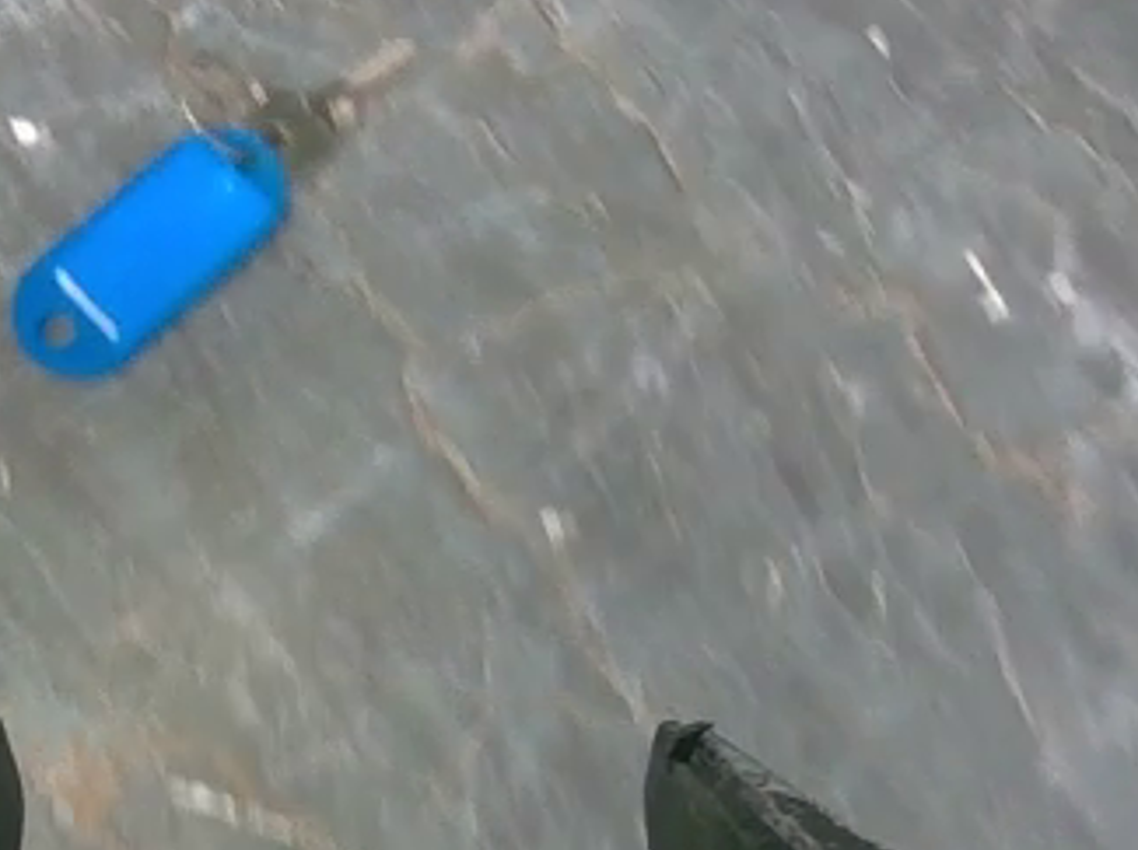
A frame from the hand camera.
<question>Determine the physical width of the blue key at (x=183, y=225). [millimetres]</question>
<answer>Around 20 mm.</answer>
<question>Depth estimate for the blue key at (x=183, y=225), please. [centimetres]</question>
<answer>Around 22.7 cm.</answer>
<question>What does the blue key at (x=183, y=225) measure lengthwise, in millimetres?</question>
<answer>Around 73 mm.</answer>
